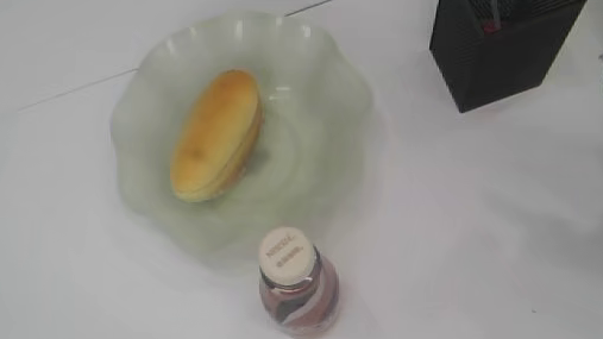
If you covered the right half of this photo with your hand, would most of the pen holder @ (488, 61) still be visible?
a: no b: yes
a
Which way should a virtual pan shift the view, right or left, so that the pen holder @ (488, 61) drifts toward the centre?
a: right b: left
a
